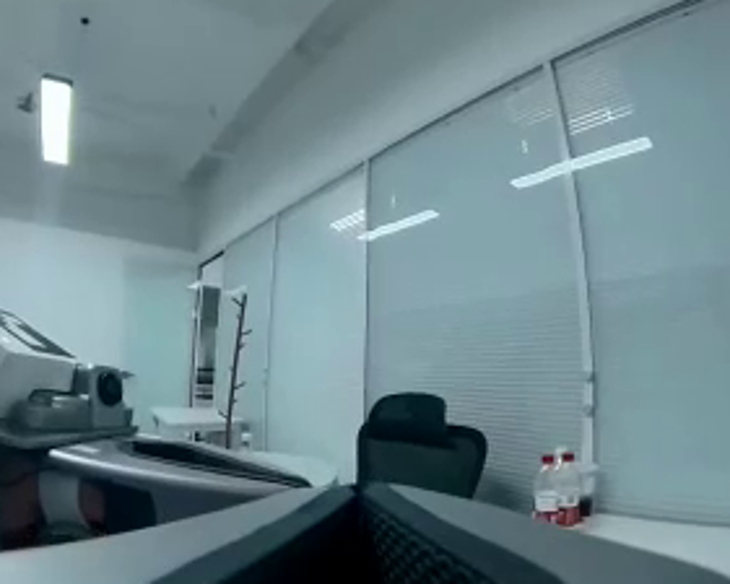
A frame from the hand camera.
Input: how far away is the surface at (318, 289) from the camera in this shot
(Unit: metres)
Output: 2.446
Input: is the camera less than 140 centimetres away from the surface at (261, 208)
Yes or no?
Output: no
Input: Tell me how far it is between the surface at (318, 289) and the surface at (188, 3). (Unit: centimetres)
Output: 209.7
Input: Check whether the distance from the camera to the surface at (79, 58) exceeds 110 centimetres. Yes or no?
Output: yes
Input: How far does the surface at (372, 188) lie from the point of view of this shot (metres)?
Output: 2.163
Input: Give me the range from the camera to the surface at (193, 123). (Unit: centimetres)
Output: 339.0
